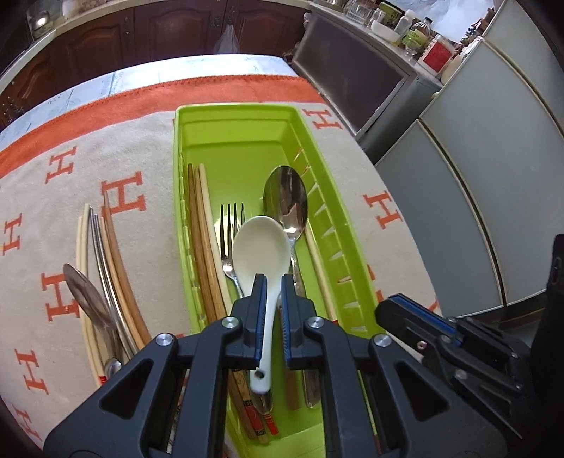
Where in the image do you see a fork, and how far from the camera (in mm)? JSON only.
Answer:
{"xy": [227, 267], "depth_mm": 158}

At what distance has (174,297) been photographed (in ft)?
0.463

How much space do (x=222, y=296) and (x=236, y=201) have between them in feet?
0.268

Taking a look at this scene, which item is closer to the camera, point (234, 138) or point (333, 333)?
point (333, 333)

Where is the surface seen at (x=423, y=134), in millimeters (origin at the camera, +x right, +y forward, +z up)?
(395, 446, 232)

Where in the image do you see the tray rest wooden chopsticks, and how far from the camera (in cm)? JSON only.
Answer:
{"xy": [201, 226], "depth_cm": 16.2}

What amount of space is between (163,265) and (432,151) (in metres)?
0.608

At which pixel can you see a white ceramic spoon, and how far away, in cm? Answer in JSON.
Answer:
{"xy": [262, 247], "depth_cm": 15.3}

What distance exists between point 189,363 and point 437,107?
25.51 inches

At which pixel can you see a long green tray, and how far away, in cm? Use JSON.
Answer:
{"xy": [328, 197], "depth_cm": 16.9}

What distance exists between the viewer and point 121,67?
0.544m

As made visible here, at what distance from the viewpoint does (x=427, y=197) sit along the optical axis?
47.7 centimetres

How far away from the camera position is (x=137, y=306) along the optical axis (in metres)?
0.130

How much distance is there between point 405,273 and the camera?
203mm

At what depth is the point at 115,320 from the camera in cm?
11.8

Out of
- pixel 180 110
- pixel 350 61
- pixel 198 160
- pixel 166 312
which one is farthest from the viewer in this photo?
pixel 350 61

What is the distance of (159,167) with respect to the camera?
182 mm

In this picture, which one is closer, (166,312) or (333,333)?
(333,333)

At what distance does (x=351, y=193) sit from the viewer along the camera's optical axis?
229mm

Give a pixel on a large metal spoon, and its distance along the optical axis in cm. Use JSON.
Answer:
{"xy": [286, 201], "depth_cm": 17.1}

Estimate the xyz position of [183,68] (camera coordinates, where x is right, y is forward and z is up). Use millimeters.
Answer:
(-153, 270, 254)

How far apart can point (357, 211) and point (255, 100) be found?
19.4 cm

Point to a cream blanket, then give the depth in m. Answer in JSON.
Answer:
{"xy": [148, 169], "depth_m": 0.178}
